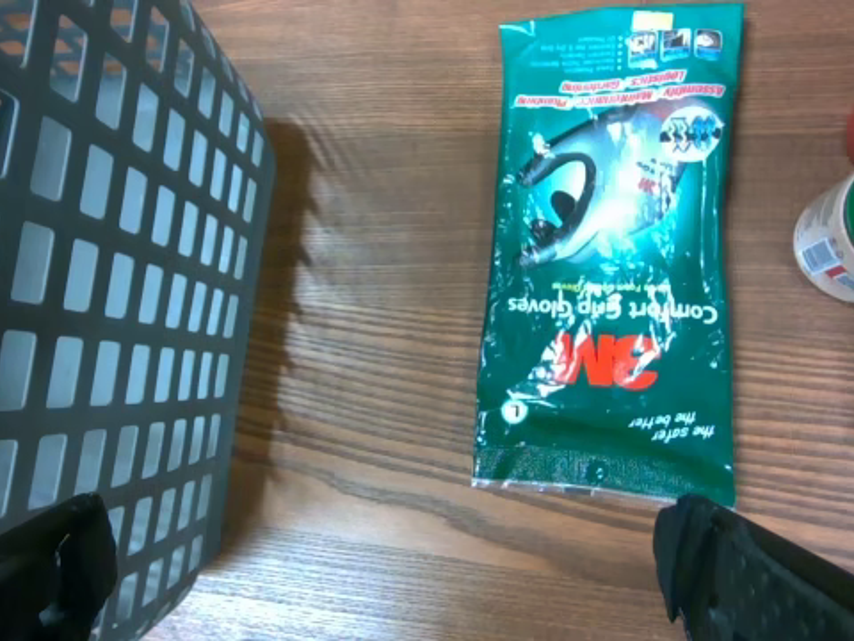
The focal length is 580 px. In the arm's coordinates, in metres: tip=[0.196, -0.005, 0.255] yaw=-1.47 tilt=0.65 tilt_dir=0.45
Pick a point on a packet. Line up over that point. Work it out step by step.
Packet: at (607, 344)
Going straight down, the gripper lands at: (498, 441)
Gap right in the picture ≈ 0.063 m
Gap up in the picture ≈ 0.056 m
Picture right, in the arm's axes = (cos(yaw), sin(yaw)) = (cos(-1.47), sin(-1.47)) = (0.101, -0.995)
Picture up, in the arm's axes = (-sin(yaw), cos(yaw)) = (0.995, 0.101)
Move = gap right × picture right + gap up × picture up = 0.063 × (0.101, -0.995) + 0.056 × (0.995, 0.101) = (0.062, -0.057) m
Target = tip + move = (0.196, -0.005) + (0.062, -0.057) = (0.258, -0.062) m
Distance to move = √(0.062² + (-0.057)²) = 0.084 m
Lined up already (within 0.02 m)? 0.084 ≥ 0.02, so no
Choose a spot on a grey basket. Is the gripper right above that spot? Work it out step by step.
Grey basket: at (54, 187)
Going straight down, the gripper lands at: (498, 441)
Gap right in the picture ≈ -0.135 m
Gap up in the picture ≈ 0.092 m
Picture right, in the arm's axes = (cos(yaw), sin(yaw)) = (cos(-1.47), sin(-1.47)) = (0.101, -0.995)
Picture up, in the arm's axes = (-sin(yaw), cos(yaw)) = (0.995, 0.101)
Move = gap right × picture right + gap up × picture up = -0.135 × (0.101, -0.995) + 0.092 × (0.995, 0.101) = (0.078, 0.144) m
Target = tip + move = (0.196, -0.005) + (0.078, 0.144) = (0.274, 0.139) m
Distance to move = √(0.078² + 0.144²) = 0.164 m
Lined up (within 0.02 m)? 0.164 ≥ 0.02, so no
